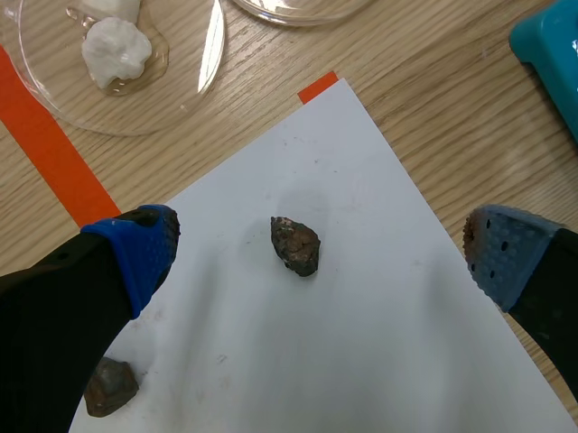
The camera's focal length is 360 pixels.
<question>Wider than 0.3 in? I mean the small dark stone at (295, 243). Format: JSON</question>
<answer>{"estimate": true}</answer>
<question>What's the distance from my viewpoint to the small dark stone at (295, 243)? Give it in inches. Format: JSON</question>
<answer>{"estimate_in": 5.6}</answer>
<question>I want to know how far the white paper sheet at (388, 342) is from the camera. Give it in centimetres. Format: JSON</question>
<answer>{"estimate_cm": 16.6}</answer>
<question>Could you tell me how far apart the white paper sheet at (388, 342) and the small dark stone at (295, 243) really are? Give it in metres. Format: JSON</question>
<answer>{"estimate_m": 0.069}</answer>
